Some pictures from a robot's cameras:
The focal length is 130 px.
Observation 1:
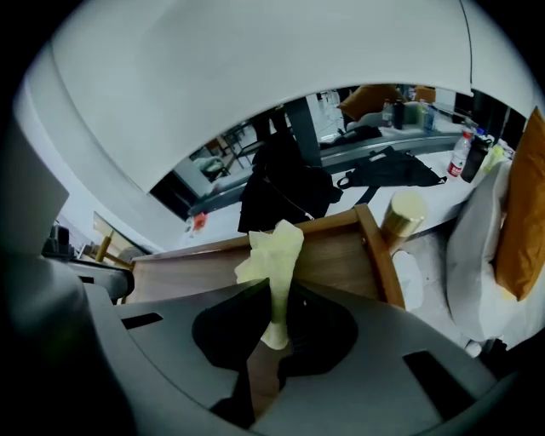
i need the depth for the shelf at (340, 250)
10.1 cm

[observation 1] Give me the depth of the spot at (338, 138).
65.6 cm

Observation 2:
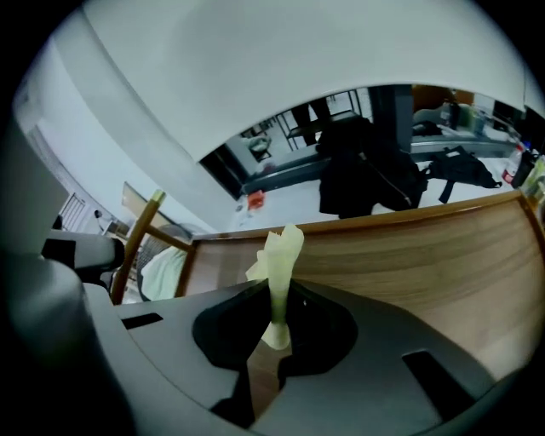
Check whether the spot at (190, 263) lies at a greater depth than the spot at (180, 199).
no

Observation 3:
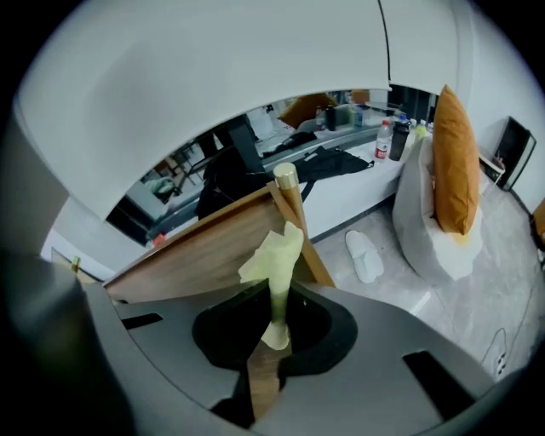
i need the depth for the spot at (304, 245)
12.4 cm

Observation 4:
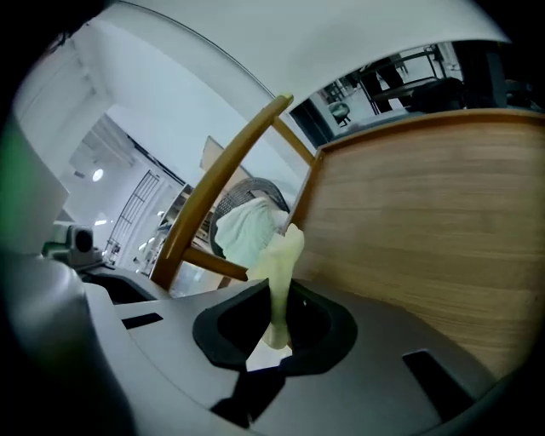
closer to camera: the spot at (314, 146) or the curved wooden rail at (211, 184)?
the curved wooden rail at (211, 184)

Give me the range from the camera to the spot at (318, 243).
14.7 cm

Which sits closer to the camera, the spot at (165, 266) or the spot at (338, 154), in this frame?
the spot at (165, 266)

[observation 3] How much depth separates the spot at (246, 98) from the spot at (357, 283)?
26.8 cm

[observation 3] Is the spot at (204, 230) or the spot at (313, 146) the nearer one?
the spot at (204, 230)

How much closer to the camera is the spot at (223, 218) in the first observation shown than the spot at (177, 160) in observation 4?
67.6 cm

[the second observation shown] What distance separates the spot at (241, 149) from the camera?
89.6 cm

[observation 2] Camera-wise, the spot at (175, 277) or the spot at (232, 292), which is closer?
the spot at (232, 292)

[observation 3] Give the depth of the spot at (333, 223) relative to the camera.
75.1 cm

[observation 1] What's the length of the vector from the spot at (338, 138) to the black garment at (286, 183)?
50.4 cm

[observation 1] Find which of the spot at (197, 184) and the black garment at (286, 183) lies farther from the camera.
the spot at (197, 184)

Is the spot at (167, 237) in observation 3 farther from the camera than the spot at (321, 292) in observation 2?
yes

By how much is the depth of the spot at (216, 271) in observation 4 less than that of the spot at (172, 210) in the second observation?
45.4 cm

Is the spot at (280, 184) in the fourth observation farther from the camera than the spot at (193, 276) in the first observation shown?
yes

